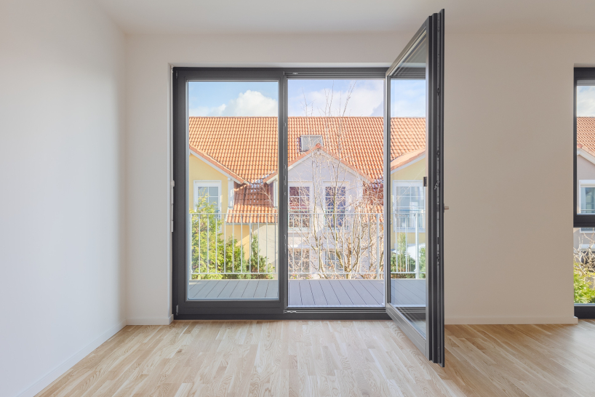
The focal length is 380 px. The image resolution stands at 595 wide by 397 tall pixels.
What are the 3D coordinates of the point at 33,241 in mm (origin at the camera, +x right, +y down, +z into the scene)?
(-1409, 227, 1989)

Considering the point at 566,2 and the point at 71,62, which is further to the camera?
the point at 566,2

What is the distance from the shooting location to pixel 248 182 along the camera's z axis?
414 cm

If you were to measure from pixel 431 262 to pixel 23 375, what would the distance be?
238 cm

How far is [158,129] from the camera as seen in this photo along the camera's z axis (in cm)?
325

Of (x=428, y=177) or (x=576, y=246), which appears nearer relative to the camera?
(x=428, y=177)

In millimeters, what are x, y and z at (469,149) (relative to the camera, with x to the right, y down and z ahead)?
(1450, -412, 3312)

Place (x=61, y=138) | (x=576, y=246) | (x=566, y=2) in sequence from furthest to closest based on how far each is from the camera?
(x=576, y=246)
(x=566, y=2)
(x=61, y=138)

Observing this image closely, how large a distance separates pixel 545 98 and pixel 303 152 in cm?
252

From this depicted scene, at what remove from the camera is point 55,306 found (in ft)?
7.17

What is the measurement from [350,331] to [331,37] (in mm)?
2445

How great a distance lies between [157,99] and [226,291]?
1.98 metres

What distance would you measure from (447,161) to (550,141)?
0.89 metres

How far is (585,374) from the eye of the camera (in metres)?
2.30

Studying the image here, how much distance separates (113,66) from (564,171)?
381 centimetres

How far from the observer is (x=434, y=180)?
2.45 meters

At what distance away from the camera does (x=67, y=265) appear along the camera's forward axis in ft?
7.60

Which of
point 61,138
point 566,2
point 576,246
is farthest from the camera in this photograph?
point 576,246

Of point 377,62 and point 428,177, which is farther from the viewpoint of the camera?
point 377,62

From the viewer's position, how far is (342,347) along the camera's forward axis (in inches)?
107

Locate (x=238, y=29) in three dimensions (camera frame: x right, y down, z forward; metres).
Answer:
(-0.48, -1.39, 3.18)

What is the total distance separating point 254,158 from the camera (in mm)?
4094

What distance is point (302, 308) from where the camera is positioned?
135 inches
